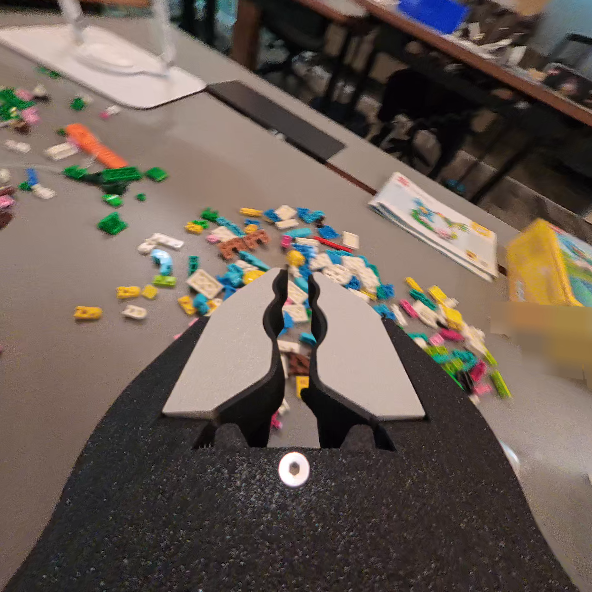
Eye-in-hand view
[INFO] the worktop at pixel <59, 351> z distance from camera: 16 centimetres
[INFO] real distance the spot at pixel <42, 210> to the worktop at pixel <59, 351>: 14 centimetres
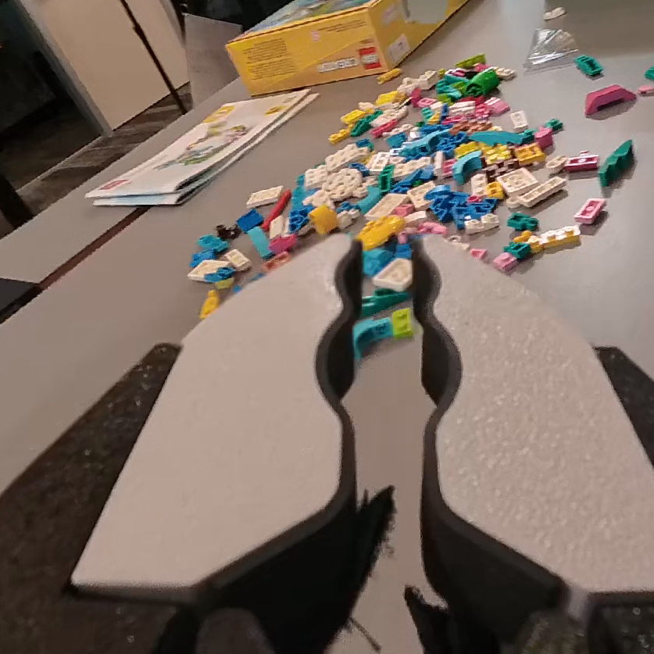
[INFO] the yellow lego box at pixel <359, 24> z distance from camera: 56 centimetres
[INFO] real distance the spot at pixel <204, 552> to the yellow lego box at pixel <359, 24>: 57 centimetres
